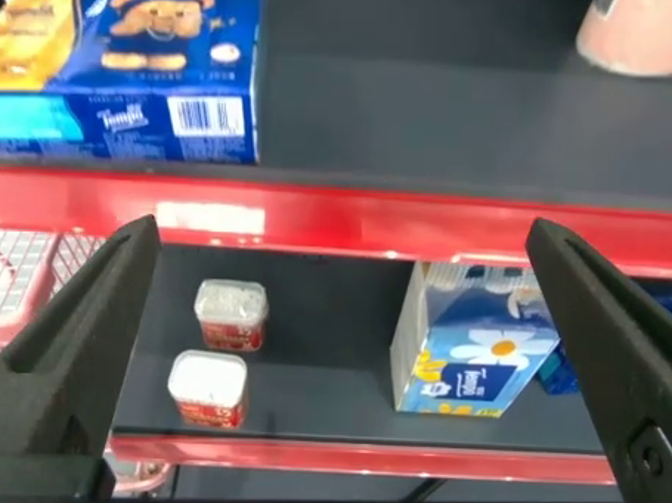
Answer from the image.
Input: What's the camera's distance to the spot at (95,33)?
Output: Maybe 260 mm.
Input: Give a pixel on a tissue pack, and its distance along the optical axis in mm.
Output: (476,353), 516 mm
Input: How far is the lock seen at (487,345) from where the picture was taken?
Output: I don't see the lock anywhere in the frame.
